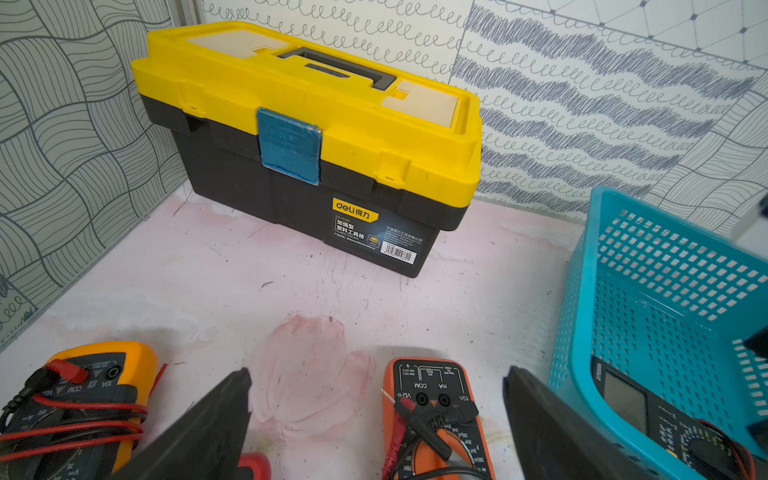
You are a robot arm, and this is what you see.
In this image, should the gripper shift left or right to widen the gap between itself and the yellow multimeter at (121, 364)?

right

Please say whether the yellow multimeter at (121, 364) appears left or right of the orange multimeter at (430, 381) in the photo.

left

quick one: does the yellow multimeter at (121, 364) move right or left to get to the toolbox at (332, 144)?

right

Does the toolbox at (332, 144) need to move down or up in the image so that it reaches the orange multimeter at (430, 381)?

down

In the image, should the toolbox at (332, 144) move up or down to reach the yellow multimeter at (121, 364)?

down

